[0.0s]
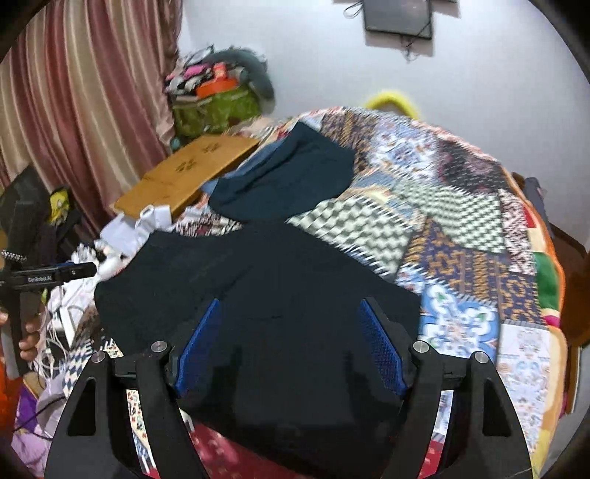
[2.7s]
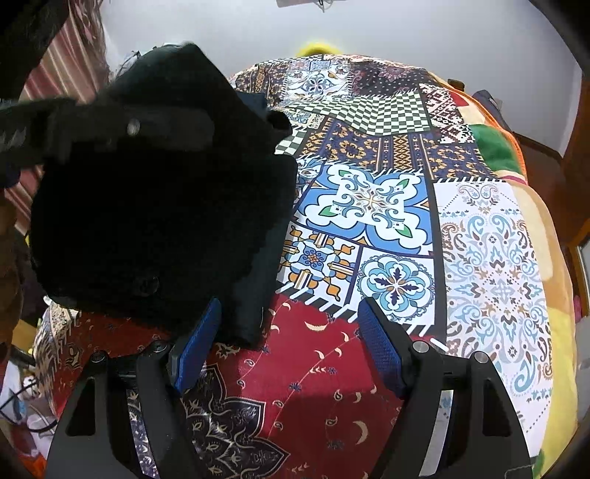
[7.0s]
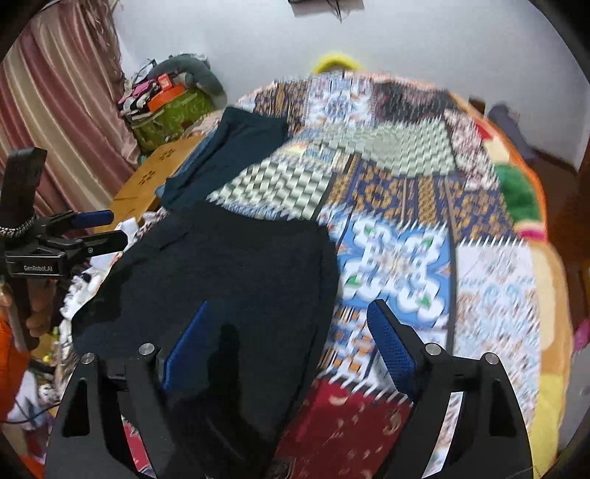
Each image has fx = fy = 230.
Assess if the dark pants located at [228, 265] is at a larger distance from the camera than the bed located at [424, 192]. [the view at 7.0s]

no

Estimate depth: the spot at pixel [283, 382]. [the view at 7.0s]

13.2 centimeters

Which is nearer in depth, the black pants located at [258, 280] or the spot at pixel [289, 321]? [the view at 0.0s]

the spot at pixel [289, 321]

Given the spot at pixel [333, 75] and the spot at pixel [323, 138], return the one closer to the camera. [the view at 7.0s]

the spot at pixel [323, 138]

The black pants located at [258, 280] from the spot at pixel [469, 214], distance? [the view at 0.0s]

45.4 centimeters

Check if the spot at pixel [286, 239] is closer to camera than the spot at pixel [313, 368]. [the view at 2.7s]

no

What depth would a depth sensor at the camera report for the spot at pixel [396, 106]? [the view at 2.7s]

37.1 centimeters

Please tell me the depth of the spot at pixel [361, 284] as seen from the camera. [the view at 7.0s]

21.3 centimeters

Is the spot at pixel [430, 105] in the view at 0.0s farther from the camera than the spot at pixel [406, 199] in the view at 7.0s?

yes

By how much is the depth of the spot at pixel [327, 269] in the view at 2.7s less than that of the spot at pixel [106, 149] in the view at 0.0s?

90.6 centimeters

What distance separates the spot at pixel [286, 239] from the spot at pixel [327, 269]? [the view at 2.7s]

4.1 centimeters

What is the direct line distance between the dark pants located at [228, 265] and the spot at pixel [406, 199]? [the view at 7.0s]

26.3 centimeters

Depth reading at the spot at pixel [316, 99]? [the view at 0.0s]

135.5 centimeters

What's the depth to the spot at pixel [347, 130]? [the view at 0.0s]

61.9 centimeters

